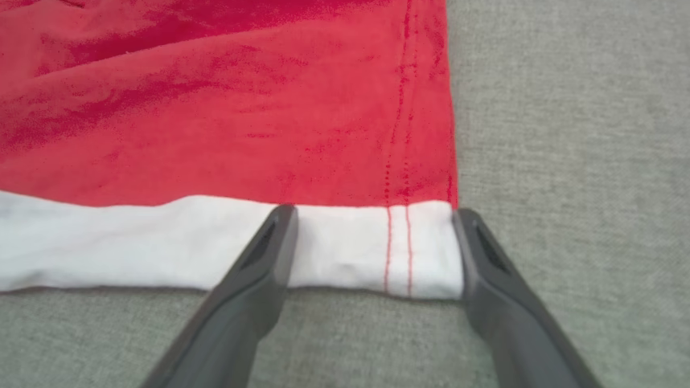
1. how far away is the point at (588, 336) from the camera in this shot
(Unit: metres)
0.080
2. please estimate depth for the point at (318, 230)
(Unit: metres)
0.107
3. whether the point at (522, 349) is farther from the viewer than the point at (392, 297)
no
